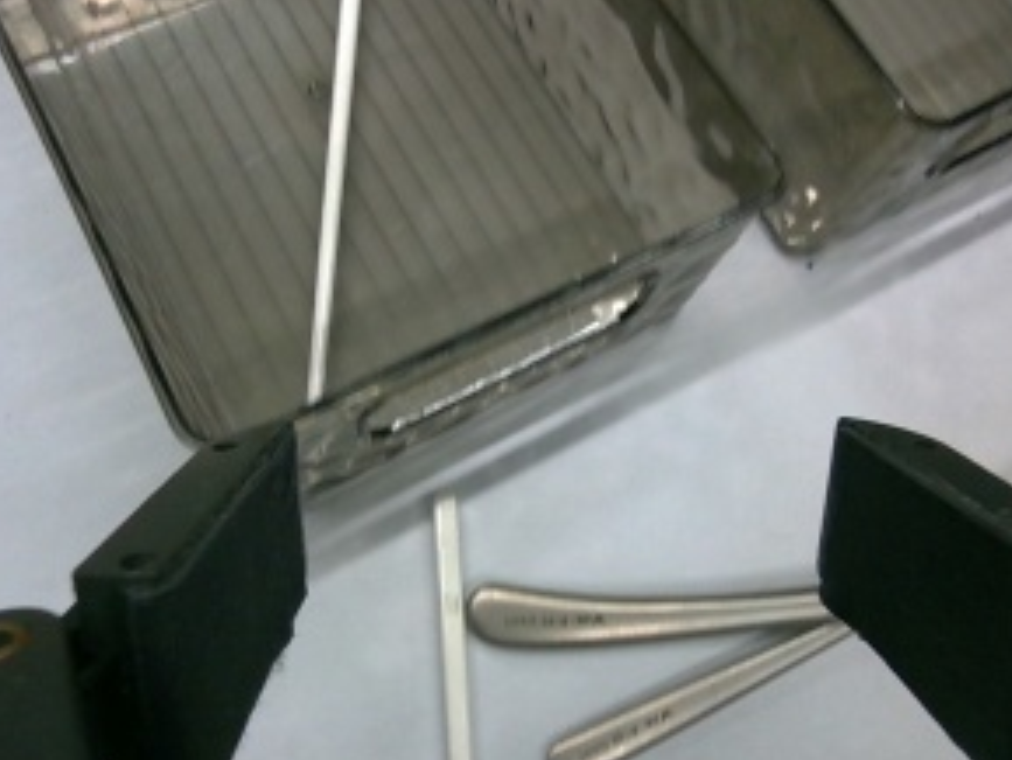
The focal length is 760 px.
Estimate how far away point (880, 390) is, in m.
0.256
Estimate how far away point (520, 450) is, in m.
0.239
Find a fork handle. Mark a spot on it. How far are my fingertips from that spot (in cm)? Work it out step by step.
Where the fingertips would meet: pixel (568, 464), depth ≈ 11.4 cm
Fork handle: pixel (516, 614), depth ≈ 22.3 cm
Ahead = object depth - fingertip depth = 22.3 - 11.4 = 10.9 cm
Right of the fingertips ≈ -0.6 cm
Down from the fingertips ≈ 5.1 cm
Straight-line distance = √(ahead² + right² + down²) = √(10.9² + (-0.6)² + 5.1²) = 12.0 cm
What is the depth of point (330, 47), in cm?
26.9
